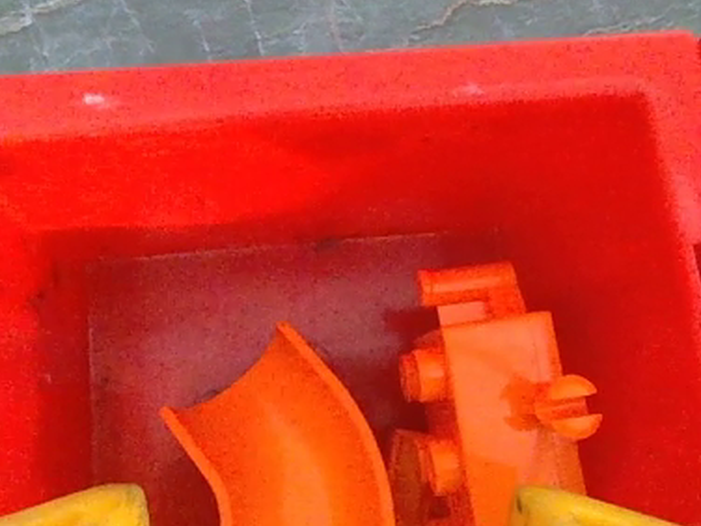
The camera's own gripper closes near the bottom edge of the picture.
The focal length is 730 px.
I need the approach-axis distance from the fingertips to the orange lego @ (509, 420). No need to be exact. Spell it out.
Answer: one inch
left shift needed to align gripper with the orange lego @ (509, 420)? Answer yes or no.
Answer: no
